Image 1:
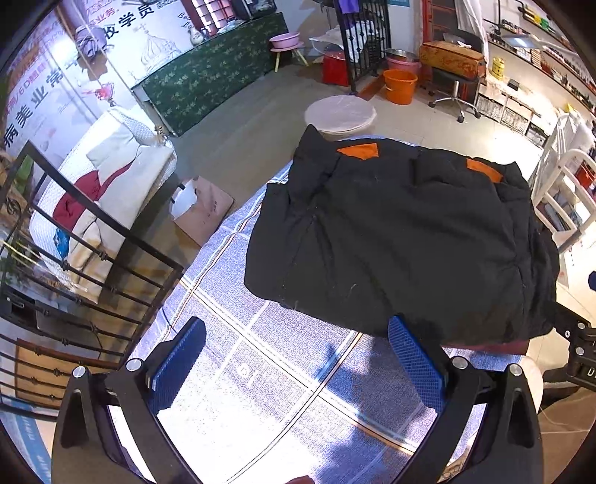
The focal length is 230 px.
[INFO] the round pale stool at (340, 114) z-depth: 85.7 cm
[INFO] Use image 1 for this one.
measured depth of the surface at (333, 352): 33.4 cm
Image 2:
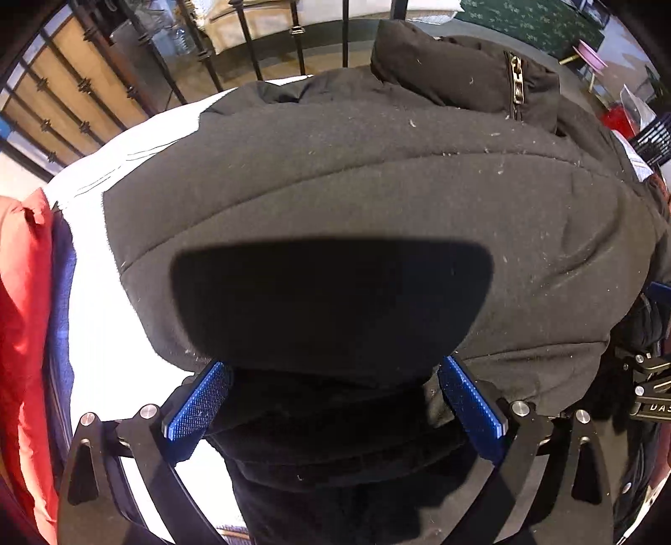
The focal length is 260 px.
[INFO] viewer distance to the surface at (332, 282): 9.2 cm
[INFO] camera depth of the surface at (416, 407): 10.4 cm
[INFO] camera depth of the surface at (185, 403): 6.9 cm
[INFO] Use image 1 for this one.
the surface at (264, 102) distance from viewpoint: 178.8 cm
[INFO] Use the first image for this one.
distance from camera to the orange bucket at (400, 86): 139.2 cm
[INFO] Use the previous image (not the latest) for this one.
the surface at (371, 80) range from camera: 158.9 cm
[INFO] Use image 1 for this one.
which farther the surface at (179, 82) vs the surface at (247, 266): the surface at (179, 82)
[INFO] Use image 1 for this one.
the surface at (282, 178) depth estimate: 51.4 cm
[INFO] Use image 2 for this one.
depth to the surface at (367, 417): 10.3 cm
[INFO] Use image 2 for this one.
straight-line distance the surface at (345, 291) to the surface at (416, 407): 6.6 cm
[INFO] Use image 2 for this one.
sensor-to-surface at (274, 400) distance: 10.2 cm
